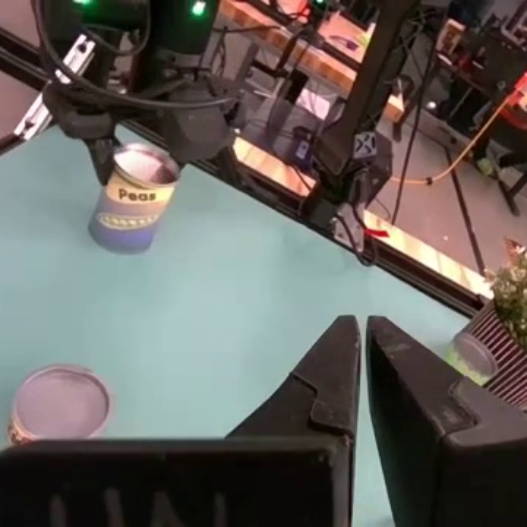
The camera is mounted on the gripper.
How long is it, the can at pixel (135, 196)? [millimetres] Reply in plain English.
111 mm or so.

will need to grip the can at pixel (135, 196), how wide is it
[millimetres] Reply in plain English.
Around 61 mm across.

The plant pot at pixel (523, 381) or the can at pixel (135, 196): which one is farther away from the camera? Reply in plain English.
That would be the plant pot.

